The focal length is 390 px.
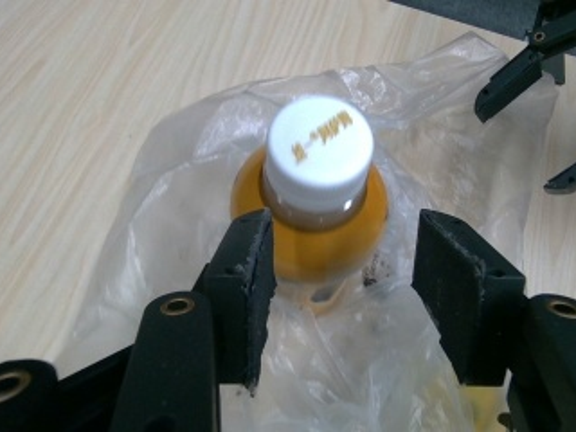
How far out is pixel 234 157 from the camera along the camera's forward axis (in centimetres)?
22.3

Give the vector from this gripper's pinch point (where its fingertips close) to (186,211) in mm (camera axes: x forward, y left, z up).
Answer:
(98, 70, 10)

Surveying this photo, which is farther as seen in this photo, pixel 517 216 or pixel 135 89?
pixel 135 89

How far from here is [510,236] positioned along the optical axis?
27.1cm

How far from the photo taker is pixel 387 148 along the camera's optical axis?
29.1 centimetres

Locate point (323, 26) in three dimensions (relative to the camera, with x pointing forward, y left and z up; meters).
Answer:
(0.342, -0.031, 0.167)

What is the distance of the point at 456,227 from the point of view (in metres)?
0.09

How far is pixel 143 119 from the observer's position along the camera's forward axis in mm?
304

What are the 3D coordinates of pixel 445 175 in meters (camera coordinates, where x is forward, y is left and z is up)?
(0.288, -0.119, 0.031)

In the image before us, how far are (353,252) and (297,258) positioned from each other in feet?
0.06

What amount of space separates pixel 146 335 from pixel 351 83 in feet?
0.85

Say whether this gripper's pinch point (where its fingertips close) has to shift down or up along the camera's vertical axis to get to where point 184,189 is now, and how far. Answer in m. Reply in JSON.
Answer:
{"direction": "up", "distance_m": 0.022}

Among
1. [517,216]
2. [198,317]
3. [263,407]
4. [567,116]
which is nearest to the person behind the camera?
[198,317]

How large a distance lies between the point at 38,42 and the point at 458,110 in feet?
1.14

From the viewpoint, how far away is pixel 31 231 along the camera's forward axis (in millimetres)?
271

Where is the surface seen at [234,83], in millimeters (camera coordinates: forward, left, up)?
(318, 42, 107)

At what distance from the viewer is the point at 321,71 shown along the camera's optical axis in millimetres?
324

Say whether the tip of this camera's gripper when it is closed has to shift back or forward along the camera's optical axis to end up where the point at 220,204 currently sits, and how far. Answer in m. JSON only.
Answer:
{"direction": "forward", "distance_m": 0.101}

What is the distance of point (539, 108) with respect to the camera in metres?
0.31

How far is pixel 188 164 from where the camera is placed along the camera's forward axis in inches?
8.54

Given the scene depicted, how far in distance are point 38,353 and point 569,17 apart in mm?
351

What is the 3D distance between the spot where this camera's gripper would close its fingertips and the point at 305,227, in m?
0.02

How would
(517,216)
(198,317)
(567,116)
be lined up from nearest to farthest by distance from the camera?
(198,317), (517,216), (567,116)

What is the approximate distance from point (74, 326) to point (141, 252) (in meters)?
0.09

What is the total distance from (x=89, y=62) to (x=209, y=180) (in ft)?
0.62

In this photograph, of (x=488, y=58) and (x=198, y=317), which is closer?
(x=198, y=317)

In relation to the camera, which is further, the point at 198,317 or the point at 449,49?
the point at 449,49
